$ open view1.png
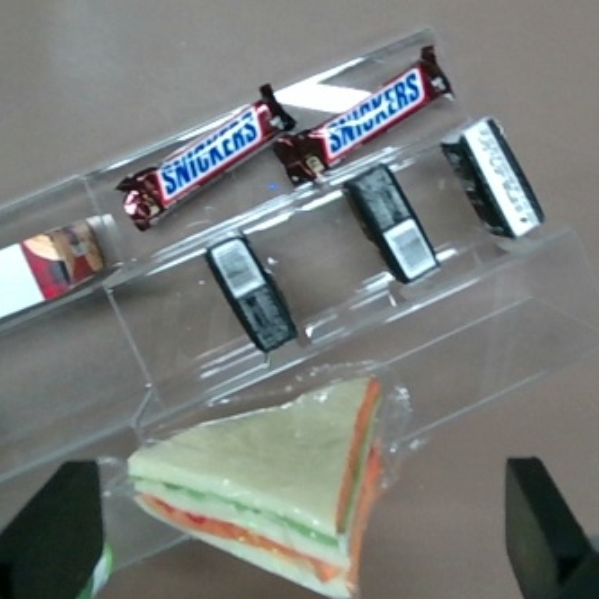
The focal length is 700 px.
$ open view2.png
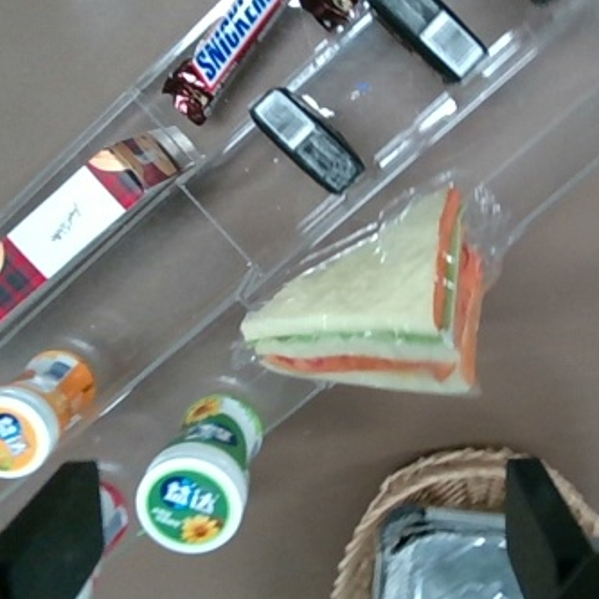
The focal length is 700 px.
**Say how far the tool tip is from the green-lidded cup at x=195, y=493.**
Something like 9.0 inches.

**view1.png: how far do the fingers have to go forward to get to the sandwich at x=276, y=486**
6.6 inches along the approach axis.

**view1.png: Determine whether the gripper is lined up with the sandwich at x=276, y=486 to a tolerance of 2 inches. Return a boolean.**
false

